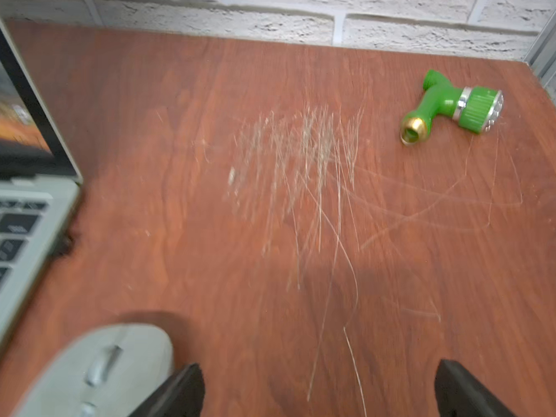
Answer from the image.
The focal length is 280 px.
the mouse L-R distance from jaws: left 4.2in
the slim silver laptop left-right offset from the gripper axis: left 9.0in
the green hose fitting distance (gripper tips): 10.7in
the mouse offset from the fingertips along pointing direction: 1.3in
